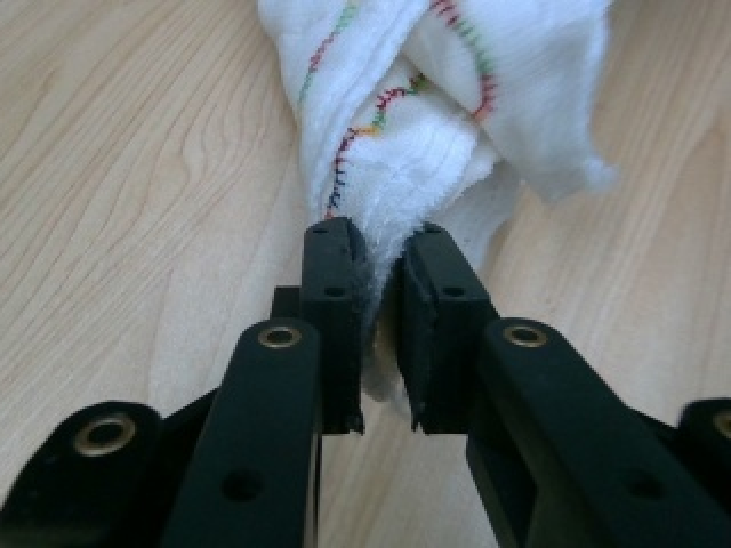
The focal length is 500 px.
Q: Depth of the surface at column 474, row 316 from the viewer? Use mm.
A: 81 millimetres
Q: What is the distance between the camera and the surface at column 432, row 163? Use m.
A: 0.108 metres
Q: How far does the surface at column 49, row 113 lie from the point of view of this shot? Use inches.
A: 7.1 inches
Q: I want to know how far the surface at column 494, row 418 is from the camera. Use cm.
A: 7.7 centimetres
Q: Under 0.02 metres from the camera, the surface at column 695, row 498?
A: Nope
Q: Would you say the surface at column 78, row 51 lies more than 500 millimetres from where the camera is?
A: Nope
